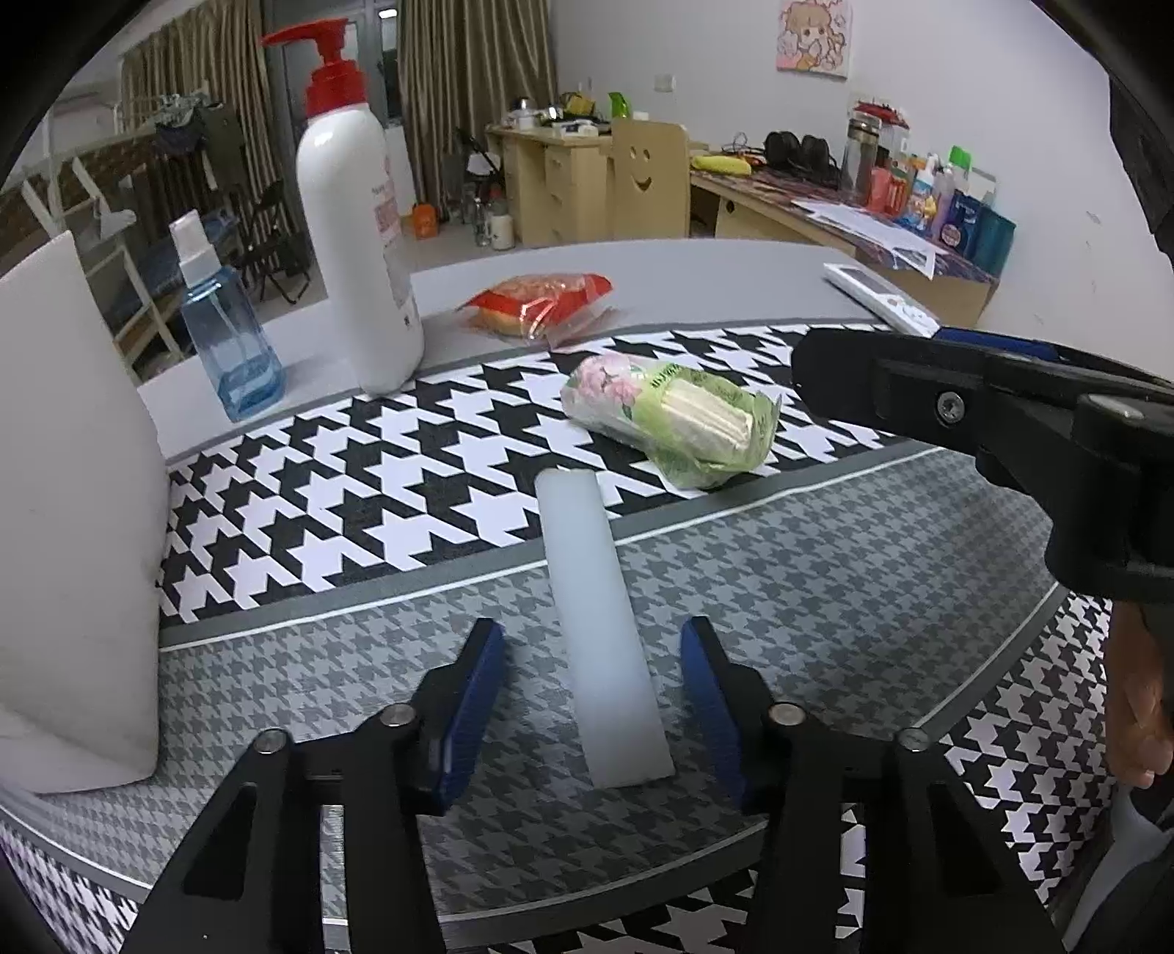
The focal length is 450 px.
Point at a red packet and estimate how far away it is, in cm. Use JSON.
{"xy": [539, 304], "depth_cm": 22.3}
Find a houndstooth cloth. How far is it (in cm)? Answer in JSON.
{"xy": [843, 587], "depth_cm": 14.3}
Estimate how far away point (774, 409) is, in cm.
15.5
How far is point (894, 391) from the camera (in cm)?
6.0
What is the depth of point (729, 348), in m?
0.238
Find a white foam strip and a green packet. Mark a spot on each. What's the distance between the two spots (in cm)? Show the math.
White foam strip: pixel (599, 624), depth ≈ 12.6 cm
Green packet: pixel (682, 418), depth ≈ 15.2 cm
Gap across the image ≈ 7.1 cm
Depth gap = 15.2 - 12.6 = 2.6 cm
Straight-line distance = √(gap across the image² + depth gap²) = √(7.1² + 2.6²) = 7.6 cm
